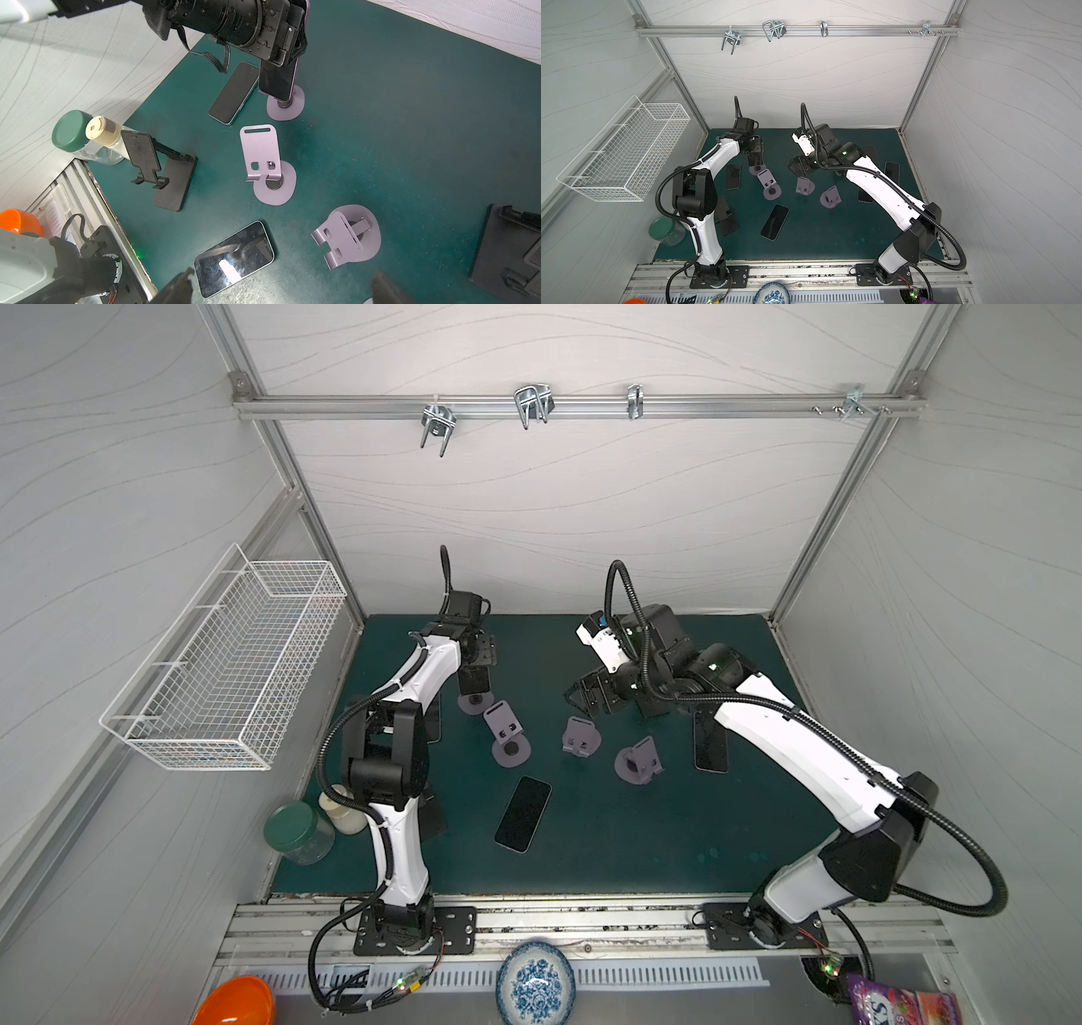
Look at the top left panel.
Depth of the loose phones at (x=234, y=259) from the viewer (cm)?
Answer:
37.1 centimeters or so.
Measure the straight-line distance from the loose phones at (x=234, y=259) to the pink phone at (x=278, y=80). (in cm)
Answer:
I'd say 30.3 centimeters.
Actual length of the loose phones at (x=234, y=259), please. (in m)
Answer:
It comes to about 0.149 meters.
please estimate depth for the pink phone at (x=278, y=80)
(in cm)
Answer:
That's 36.9 centimeters.
